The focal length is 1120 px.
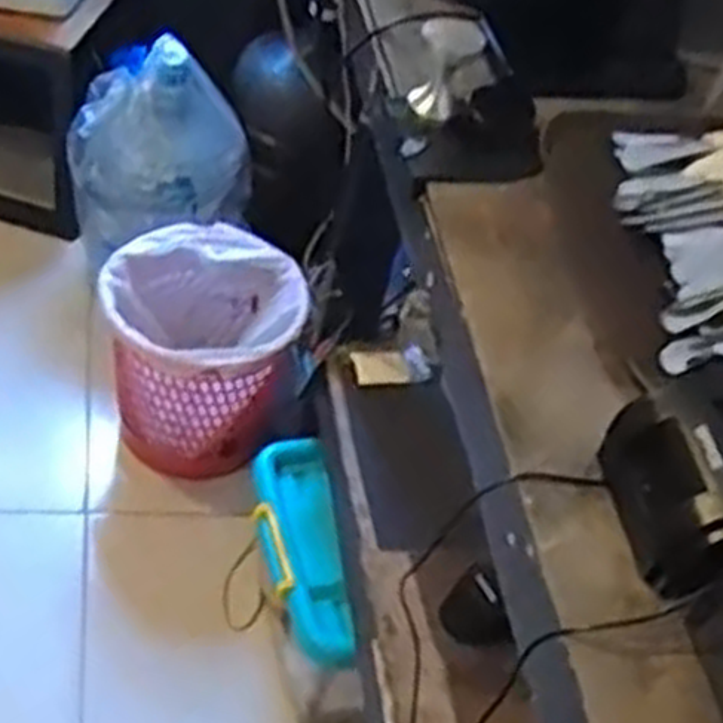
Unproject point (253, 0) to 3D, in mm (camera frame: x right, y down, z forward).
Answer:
(-205, -663, 2104)

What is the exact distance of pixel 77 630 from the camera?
1.80 meters

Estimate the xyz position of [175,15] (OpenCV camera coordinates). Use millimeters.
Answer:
(-353, -651, 2130)

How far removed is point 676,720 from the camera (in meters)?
0.69

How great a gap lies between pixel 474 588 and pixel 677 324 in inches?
17.71

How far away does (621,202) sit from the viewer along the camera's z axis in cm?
102.2

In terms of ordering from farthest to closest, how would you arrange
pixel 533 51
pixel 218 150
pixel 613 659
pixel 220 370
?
1. pixel 218 150
2. pixel 220 370
3. pixel 533 51
4. pixel 613 659

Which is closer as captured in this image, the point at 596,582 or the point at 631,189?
the point at 596,582

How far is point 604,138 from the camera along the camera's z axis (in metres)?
1.10

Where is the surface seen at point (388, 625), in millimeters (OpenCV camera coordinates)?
(28, 289, 1222)

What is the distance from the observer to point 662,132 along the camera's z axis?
1.12m

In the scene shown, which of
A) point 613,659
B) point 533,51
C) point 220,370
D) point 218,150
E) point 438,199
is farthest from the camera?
point 218,150

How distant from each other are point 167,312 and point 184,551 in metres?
0.42

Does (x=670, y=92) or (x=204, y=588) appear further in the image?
(x=204, y=588)

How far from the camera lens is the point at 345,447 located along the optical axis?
1472 millimetres

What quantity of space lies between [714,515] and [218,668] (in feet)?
3.85

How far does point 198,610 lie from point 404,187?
921 millimetres

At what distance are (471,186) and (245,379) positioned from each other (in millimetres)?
791

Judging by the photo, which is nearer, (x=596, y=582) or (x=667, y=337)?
(x=596, y=582)

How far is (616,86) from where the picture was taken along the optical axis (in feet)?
3.98

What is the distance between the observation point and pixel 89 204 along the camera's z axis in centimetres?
225.8

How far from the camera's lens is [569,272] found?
976mm

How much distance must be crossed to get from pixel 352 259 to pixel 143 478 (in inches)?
30.03
